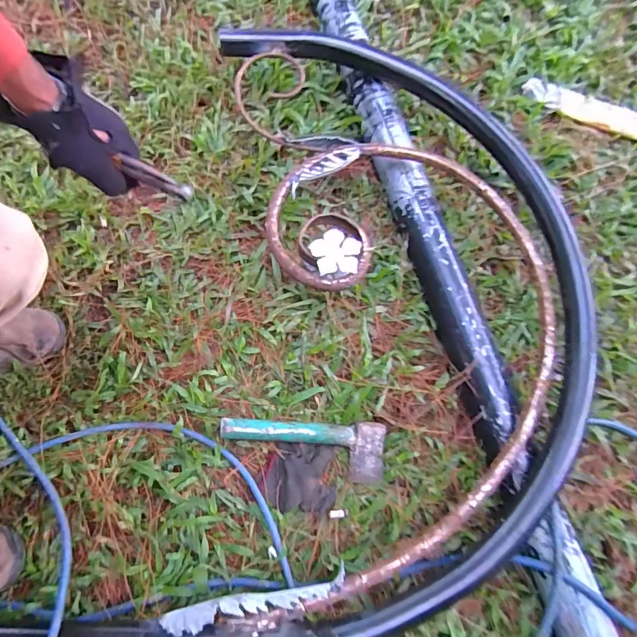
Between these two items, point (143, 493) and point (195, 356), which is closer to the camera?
point (143, 493)

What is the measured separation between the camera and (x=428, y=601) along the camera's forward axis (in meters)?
0.582

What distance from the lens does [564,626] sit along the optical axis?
63.1 centimetres

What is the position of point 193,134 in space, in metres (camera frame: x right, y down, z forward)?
(-0.242, -0.351, 0.864)

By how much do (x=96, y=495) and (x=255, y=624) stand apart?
0.958 ft

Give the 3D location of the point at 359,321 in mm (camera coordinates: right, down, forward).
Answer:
(67, 6, 793)

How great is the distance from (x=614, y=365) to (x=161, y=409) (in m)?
0.748

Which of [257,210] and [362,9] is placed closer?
[257,210]

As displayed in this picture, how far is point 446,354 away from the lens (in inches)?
31.30

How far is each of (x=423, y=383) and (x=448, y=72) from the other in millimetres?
650

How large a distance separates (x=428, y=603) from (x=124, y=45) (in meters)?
1.126

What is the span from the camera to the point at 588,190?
903 millimetres

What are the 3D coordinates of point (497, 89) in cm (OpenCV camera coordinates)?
(34.9, -45.1, 95.7)

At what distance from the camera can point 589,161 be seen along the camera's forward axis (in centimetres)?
91.9

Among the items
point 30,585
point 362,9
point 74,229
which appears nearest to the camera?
point 30,585

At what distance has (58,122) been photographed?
1.393 feet

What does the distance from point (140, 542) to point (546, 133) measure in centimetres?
101.2

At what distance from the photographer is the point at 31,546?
24.29 inches

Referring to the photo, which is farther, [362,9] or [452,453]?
[362,9]

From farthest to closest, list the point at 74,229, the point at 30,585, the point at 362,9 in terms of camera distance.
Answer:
1. the point at 362,9
2. the point at 74,229
3. the point at 30,585

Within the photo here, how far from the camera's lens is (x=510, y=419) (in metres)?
0.706

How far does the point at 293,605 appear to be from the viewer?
0.564 m

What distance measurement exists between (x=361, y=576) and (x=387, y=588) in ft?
0.357
